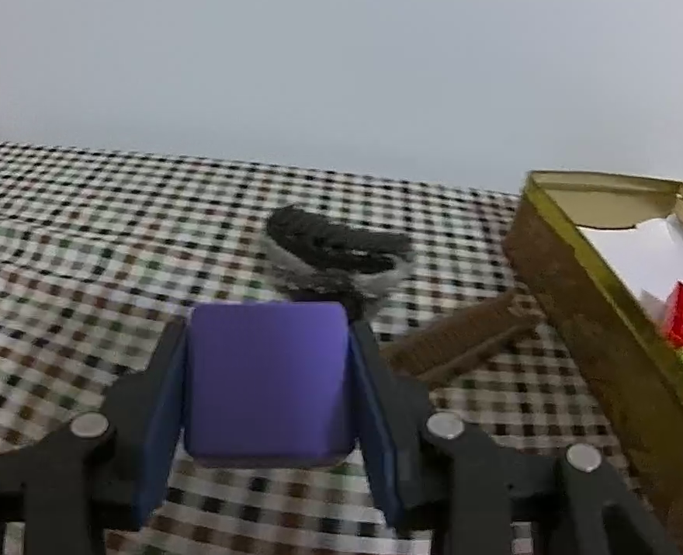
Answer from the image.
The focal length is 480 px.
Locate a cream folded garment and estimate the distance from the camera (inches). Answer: I can't answer that: there isn't a cream folded garment in the photo.
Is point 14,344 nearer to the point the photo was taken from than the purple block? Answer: nope
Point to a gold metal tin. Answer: 661,354
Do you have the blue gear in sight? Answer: nope
